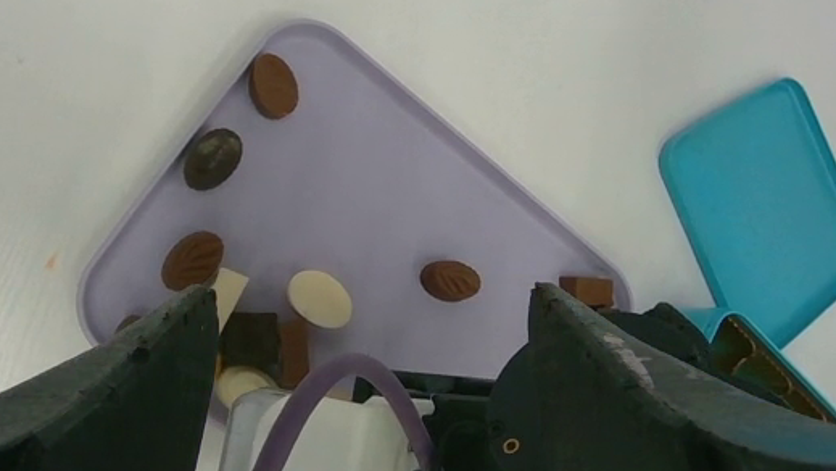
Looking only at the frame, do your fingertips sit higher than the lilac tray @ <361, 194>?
No.
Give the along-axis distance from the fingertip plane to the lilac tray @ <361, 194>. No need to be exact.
0.19 metres from the fingertips.
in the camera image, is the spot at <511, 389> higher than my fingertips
No.
